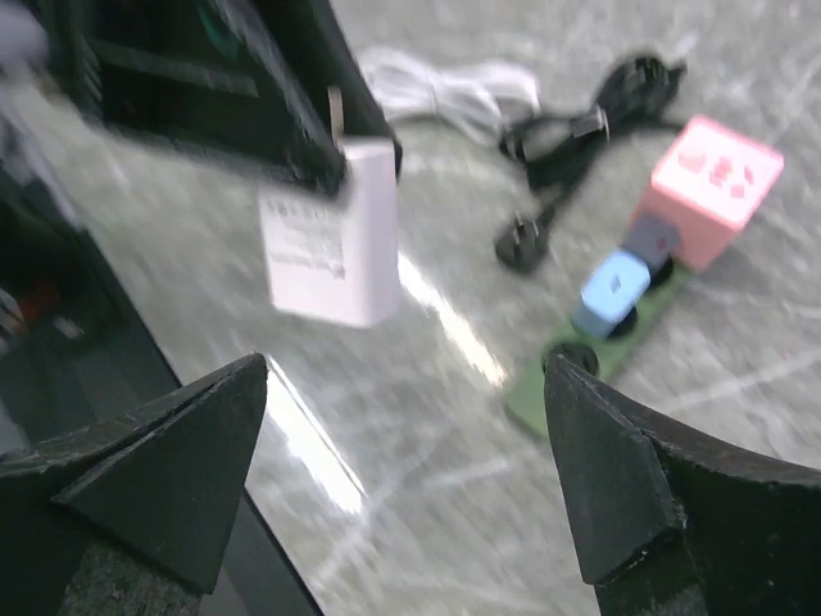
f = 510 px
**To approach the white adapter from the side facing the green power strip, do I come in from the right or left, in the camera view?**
right

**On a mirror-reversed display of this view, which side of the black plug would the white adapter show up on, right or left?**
right

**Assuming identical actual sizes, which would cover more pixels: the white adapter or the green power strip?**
the white adapter

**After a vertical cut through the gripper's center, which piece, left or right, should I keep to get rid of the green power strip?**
left

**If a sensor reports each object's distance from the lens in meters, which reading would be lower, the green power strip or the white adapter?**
the white adapter

